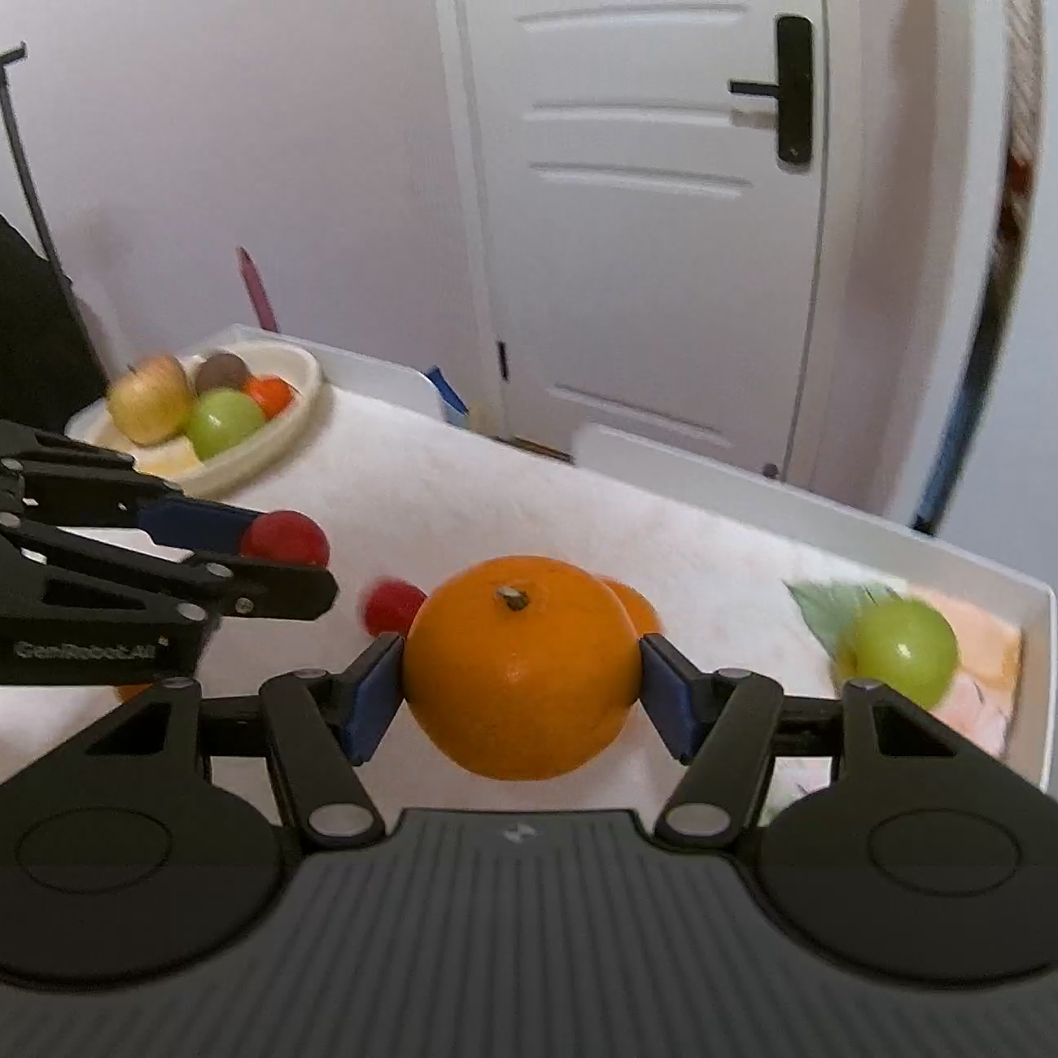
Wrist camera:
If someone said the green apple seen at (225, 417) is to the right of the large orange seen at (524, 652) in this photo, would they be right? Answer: no
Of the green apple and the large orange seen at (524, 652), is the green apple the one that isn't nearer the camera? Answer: yes
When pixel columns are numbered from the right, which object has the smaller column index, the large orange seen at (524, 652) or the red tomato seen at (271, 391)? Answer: the large orange
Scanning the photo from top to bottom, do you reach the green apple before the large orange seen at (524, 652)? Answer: yes
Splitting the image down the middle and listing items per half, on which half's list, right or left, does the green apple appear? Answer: left
